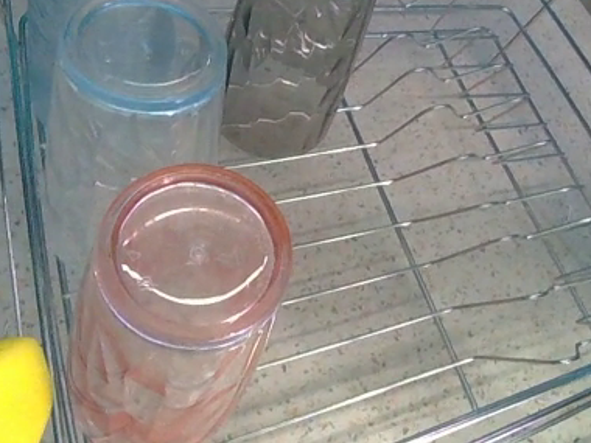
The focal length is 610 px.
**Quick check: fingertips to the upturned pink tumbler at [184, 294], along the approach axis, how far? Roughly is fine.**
0.07 metres

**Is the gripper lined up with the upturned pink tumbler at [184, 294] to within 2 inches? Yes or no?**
no

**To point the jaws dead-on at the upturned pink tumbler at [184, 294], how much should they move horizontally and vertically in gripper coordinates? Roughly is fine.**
left: 0.05 metres and down: 0.04 metres

